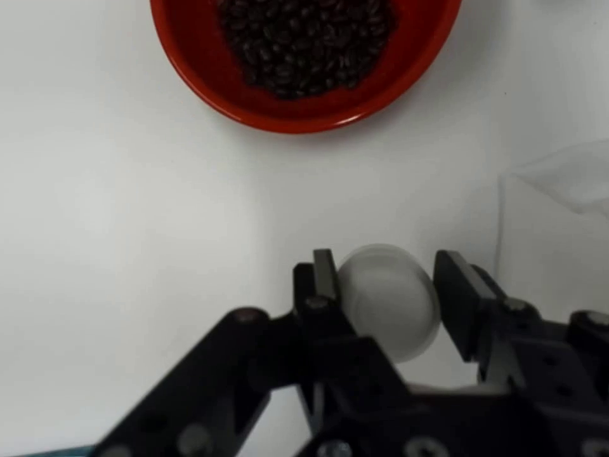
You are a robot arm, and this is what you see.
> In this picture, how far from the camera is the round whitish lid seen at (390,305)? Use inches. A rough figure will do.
6
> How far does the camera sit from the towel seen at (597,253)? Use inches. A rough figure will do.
9
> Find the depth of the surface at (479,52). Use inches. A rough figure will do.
11
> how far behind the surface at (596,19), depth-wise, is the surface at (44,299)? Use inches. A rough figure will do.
2
